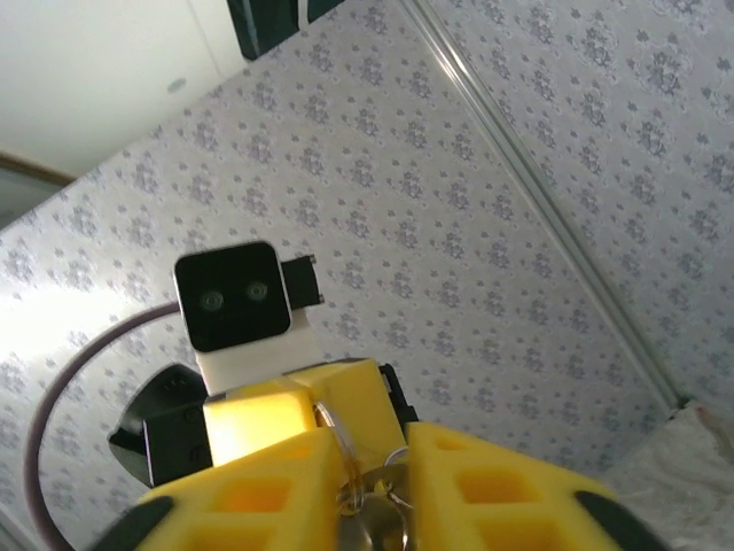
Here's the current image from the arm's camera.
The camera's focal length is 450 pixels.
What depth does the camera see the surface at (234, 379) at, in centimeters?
18.4 cm
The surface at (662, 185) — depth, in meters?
0.578 m
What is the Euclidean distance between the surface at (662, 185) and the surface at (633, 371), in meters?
0.431 m
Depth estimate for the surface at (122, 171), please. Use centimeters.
70.6 cm
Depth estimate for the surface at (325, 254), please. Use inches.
30.0 in
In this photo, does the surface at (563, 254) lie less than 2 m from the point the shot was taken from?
yes
